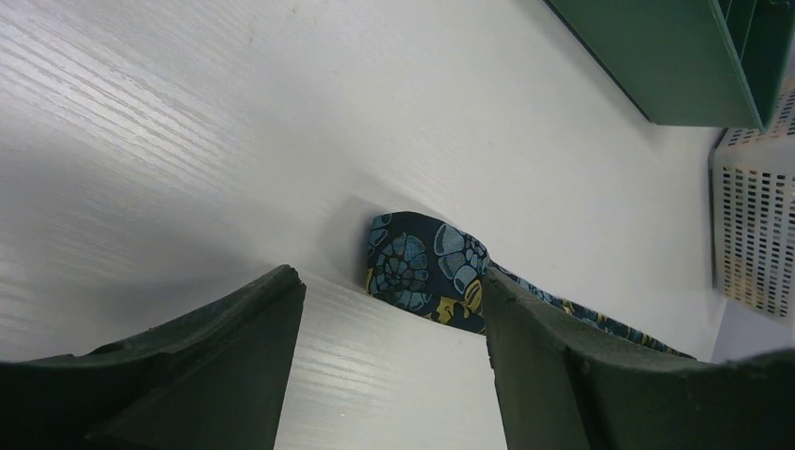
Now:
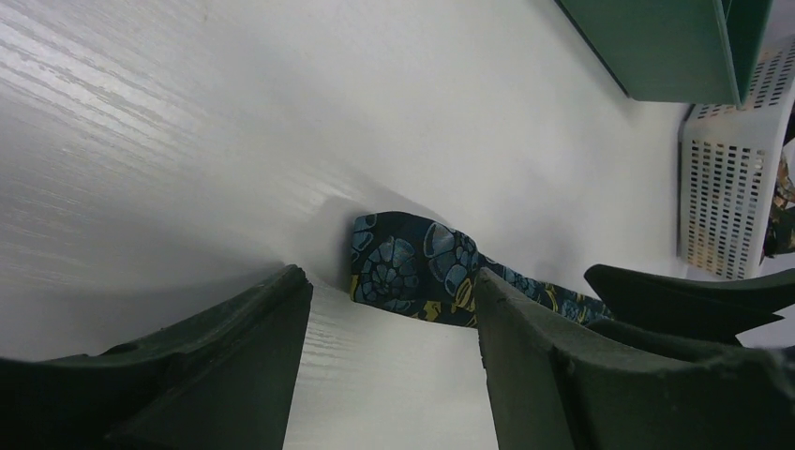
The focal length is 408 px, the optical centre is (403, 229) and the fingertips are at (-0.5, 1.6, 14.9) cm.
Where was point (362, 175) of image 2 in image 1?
[380, 180]
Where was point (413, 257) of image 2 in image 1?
[424, 253]
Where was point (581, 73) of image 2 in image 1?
[597, 96]
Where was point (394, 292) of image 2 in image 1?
[404, 283]
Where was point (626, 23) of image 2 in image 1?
[638, 49]
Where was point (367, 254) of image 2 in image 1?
[381, 248]
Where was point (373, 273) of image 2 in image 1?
[386, 265]
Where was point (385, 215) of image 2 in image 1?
[399, 214]
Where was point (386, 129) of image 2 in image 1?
[403, 139]
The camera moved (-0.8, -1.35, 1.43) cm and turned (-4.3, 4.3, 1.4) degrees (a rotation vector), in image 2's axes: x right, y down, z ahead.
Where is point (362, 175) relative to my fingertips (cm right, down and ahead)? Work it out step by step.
Match in image 1: (380, 180)
Lens distortion: small
Without the rotation = (380, 180) rotated by (4.3, -4.3, -1.4) degrees = (347, 149)
Shift in y = 149 − 175 = -26 px
Pixels from centre = 149 − 229 = -80 px
Depth = (focal length × move down − pixels from centre × move ahead) ÷ shift = (408 × (-1.35) − (-80) × 1.43) ÷ (-26) = (-550.8 − (-114.4)) ÷ (-26) = -436.4 ÷ (-26) = 16.8 cm
Right of the camera = (x − centre x) × depth ÷ focal length = (362 − 403) × 16.8 ÷ 408 = -1.7 cm
Down from the camera = (y − centre y) × depth ÷ focal length = (175 − 229) × 16.8 ÷ 408 = -2.2 cm
Offset = (right, down, depth) − fingertips = (-1.7, -2.2, 16.8) − (-0.5, 1.6, 14.9) = (-1.2, -3.8, 1.9) cm
Between the fingers? no
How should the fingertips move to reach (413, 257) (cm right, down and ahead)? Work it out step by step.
Match in image 1: (424, 253)
Lens distortion: small
Without the rotation = (424, 253) rotated by (4.3, -4.3, -1.4) degrees = (394, 222)
Shift in y = 222 − 257 = -35 px
Pixels from centre = 222 − 229 = -7 px
Depth = (focal length × move down − pixels from centre × move ahead) ÷ shift = (408 × (-1.35) − (-7) × 1.43) ÷ (-35) = (-550.8 − (-10.01)) ÷ (-35) = -540.79 ÷ (-35) = 15.5 cm
Right of the camera = (x − centre x) × depth ÷ focal length = (413 − 403) × 15.5 ÷ 408 = 0.4 cm
Down from the camera = (y − centre y) × depth ÷ focal length = (257 − 229) × 15.5 ÷ 408 = 1.1 cm
Offset = (right, down, depth) − fingertips = (0.4, 1.1, 15.5) − (-0.5, 1.6, 14.9) = (0.9, -0.5, 0.6) cm
Between the fingers? maybe
